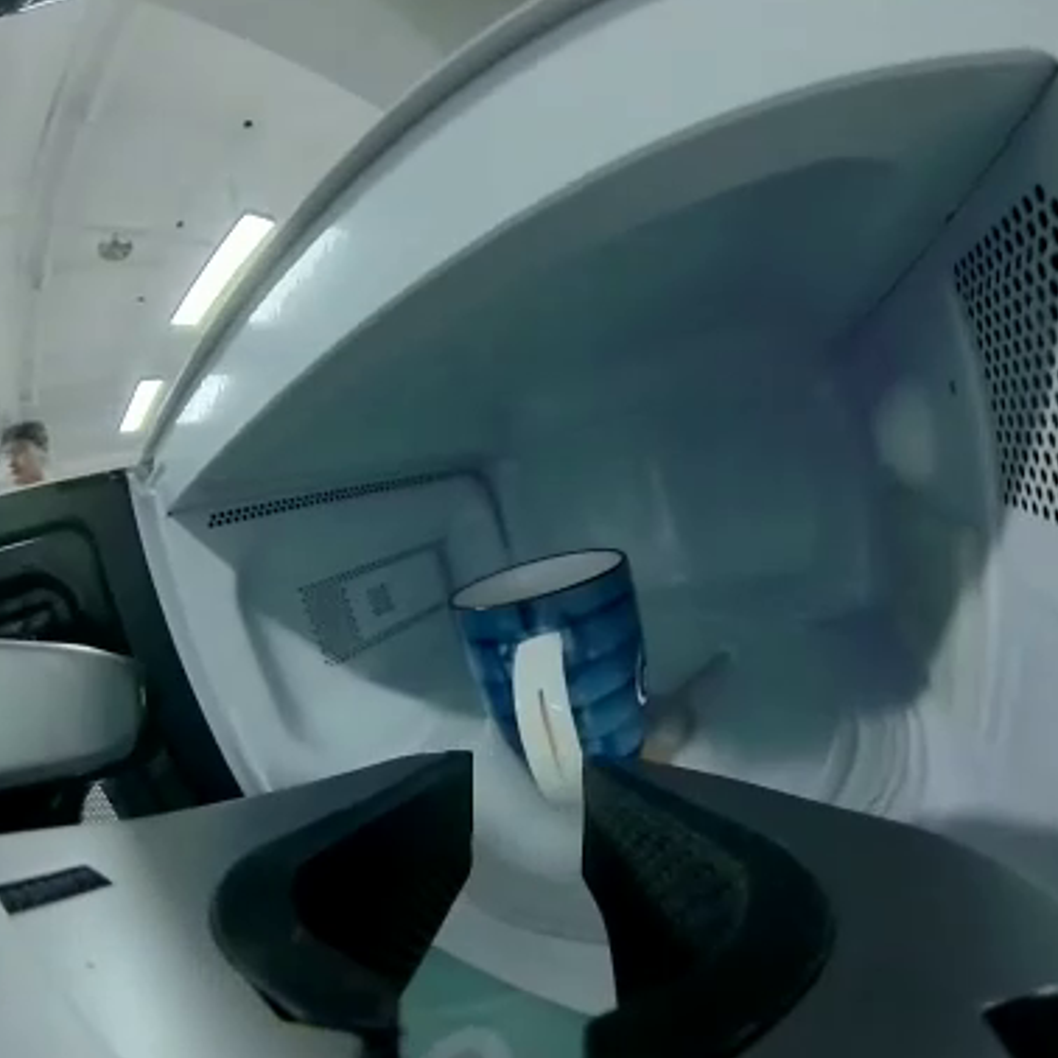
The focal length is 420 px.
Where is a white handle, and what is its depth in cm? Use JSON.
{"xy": [541, 684], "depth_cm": 13.5}
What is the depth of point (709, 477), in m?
0.292
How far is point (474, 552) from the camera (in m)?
0.369
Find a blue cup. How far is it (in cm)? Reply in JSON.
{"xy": [552, 631], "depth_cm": 14.0}
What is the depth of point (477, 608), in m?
0.149
